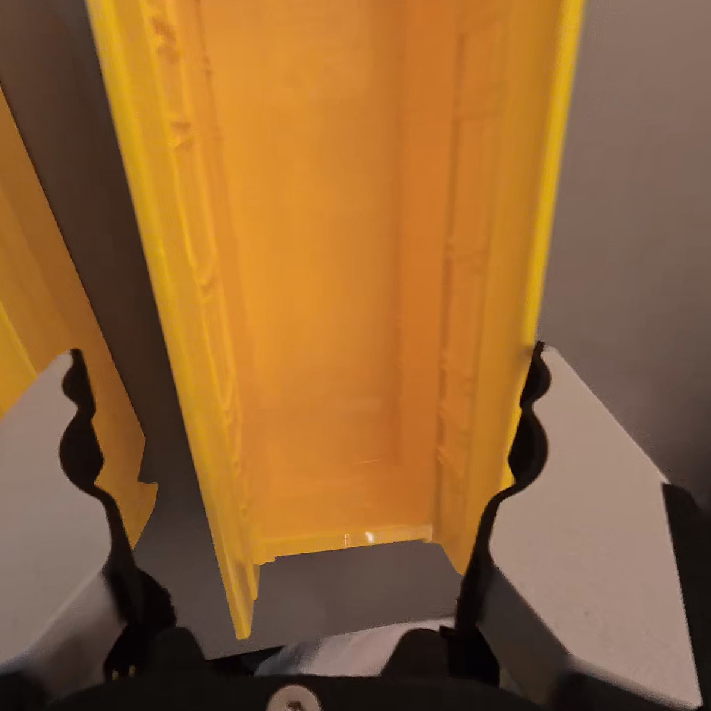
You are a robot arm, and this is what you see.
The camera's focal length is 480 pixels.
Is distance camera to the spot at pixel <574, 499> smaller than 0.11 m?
yes
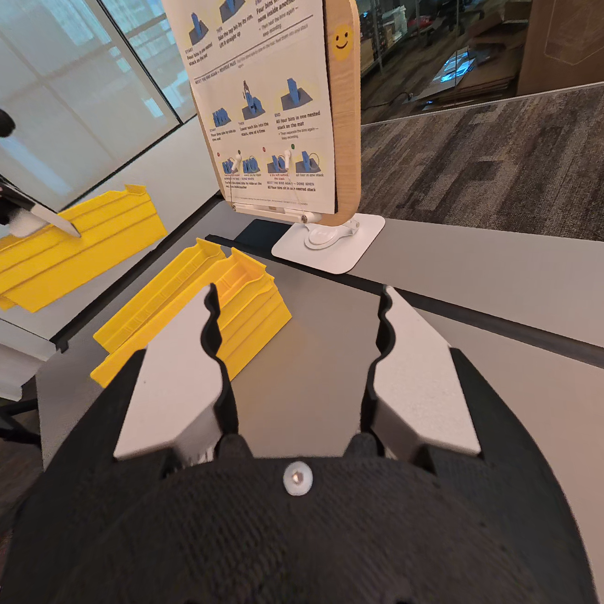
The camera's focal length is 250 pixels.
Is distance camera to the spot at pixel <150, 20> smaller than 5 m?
yes
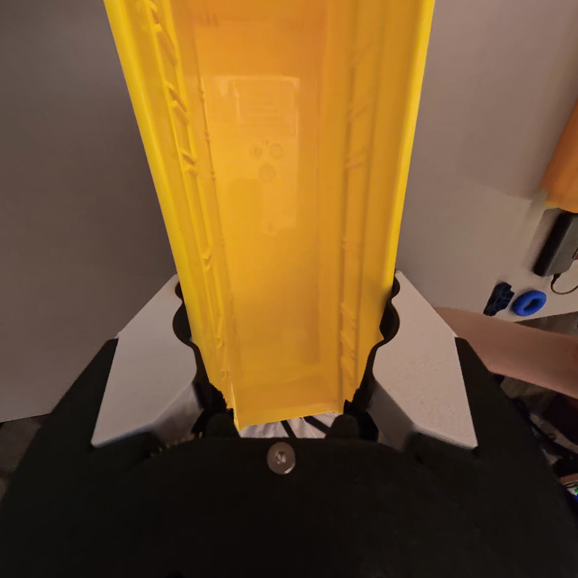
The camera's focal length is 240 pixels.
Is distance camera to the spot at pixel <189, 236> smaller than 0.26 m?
yes
